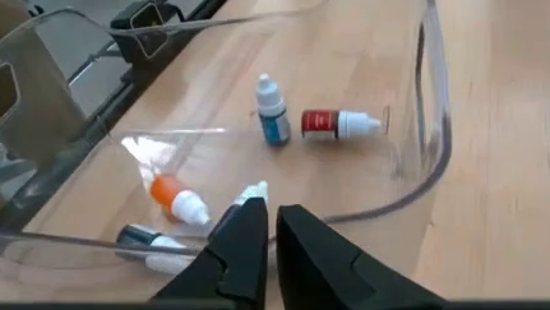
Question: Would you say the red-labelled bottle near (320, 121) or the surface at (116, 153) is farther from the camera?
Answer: the surface at (116, 153)

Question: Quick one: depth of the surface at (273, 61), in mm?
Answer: 372 mm

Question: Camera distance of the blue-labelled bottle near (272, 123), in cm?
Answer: 27.5 cm

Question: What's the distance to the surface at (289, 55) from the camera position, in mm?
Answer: 374 mm

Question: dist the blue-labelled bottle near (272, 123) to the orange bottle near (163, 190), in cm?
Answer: 8.3 cm

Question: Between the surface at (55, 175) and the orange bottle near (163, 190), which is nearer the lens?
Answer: the orange bottle near (163, 190)

